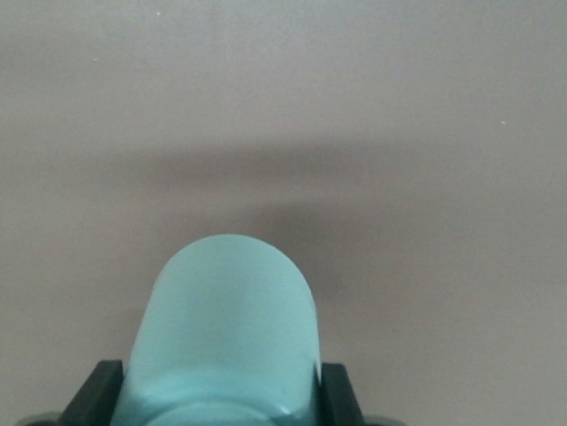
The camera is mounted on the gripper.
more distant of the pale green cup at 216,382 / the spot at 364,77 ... spot at 364,77
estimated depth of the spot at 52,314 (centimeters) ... 41
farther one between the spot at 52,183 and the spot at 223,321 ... spot at 52,183
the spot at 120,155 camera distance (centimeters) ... 38
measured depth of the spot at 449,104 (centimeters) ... 38
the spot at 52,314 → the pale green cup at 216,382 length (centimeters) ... 34
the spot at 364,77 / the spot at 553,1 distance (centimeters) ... 15
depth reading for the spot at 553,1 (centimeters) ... 37
